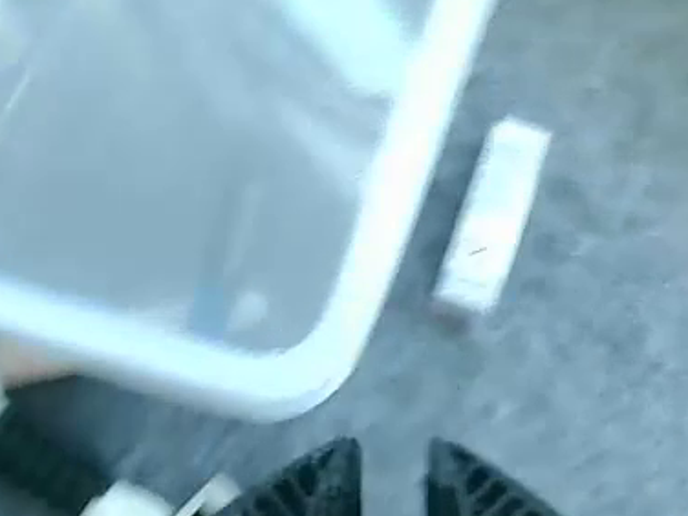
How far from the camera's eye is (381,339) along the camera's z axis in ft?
0.753

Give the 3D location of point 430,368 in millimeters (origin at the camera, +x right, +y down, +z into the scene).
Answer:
(24, 31, 228)

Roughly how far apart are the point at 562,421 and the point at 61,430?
0.438 feet

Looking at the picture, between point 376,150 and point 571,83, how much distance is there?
6.7 centimetres

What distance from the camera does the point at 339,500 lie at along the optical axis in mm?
116

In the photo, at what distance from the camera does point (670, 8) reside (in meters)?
0.270

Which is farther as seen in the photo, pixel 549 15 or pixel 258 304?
pixel 549 15

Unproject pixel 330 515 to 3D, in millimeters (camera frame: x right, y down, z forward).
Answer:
(-2, 36, 115)

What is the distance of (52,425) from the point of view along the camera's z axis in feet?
0.715

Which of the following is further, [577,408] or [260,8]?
[260,8]

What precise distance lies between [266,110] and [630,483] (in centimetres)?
14.9

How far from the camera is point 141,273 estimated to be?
0.756 feet

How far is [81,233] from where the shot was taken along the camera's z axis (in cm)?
23.2

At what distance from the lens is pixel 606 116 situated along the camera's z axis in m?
0.255

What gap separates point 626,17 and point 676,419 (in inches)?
5.16

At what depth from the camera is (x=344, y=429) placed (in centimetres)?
22.2

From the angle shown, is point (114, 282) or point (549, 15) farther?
point (549, 15)

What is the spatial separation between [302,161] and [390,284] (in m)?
0.044

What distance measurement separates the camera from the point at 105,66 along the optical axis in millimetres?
248

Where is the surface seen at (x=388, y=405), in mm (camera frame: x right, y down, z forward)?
(12, 40, 224)

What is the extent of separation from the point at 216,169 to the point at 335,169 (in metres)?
0.034
